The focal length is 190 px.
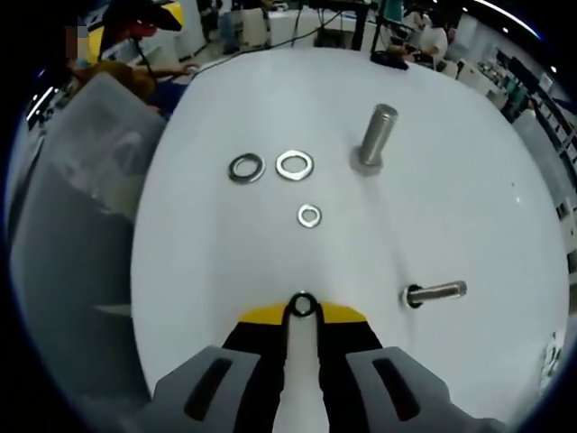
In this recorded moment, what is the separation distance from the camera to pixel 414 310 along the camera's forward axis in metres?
0.11

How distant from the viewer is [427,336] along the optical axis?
10.1 centimetres

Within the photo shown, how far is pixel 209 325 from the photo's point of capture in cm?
11.1

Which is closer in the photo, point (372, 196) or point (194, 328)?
point (194, 328)

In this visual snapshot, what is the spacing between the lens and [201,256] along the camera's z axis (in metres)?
0.13

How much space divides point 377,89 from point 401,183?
0.642ft

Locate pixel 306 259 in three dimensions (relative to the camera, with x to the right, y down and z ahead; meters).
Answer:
(0.008, 0.028, 0.132)

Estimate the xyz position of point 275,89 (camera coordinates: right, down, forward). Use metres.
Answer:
(-0.029, -0.185, 0.228)

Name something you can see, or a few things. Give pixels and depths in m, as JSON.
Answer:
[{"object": "large upright bolt", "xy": [374, 137], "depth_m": 0.129}, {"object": "small upright bolt", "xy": [435, 292], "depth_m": 0.082}, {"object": "small washer", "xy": [304, 305], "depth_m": 0.117}]

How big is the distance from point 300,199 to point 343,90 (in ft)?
0.66

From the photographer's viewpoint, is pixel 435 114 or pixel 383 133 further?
pixel 435 114

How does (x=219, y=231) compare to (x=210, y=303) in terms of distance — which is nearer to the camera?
(x=210, y=303)

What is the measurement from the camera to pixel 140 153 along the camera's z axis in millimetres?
192

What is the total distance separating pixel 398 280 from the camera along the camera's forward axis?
0.12m

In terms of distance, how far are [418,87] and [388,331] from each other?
1.407ft

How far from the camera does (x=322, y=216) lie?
14.5 centimetres

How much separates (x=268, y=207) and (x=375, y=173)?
0.333 ft

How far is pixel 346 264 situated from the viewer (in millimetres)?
129
